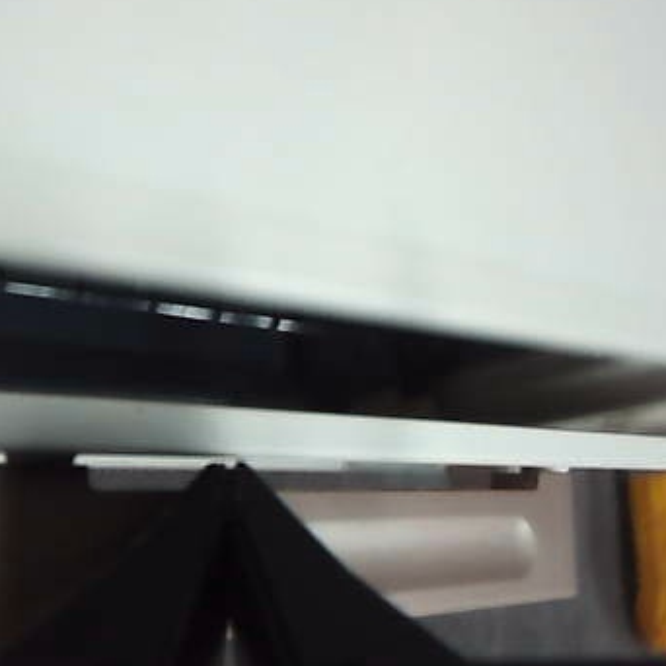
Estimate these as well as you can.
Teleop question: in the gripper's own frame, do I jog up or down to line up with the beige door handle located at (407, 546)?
down
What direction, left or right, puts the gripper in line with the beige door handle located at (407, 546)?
right
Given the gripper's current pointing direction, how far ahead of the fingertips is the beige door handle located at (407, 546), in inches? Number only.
1.6
